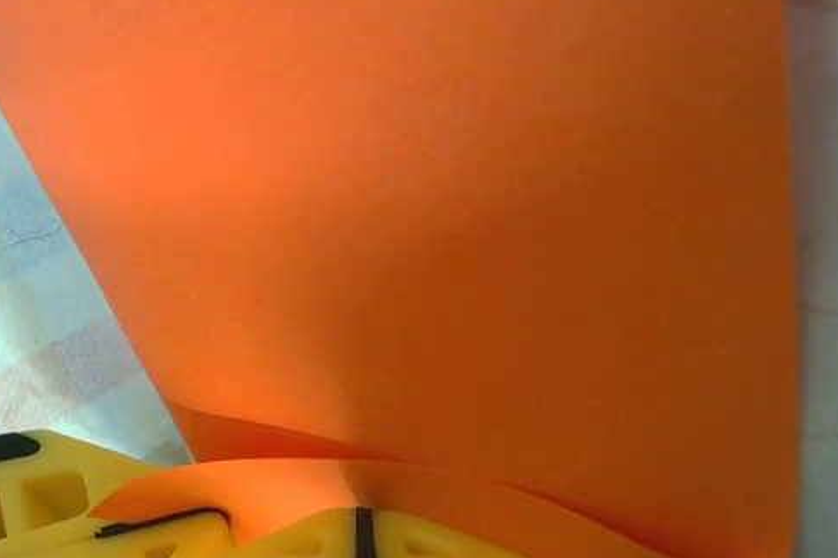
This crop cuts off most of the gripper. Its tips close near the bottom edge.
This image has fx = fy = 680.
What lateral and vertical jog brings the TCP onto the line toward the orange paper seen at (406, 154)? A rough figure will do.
0 cm right, then 6 cm up.
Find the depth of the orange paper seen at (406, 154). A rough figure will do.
Roughly 6 cm.
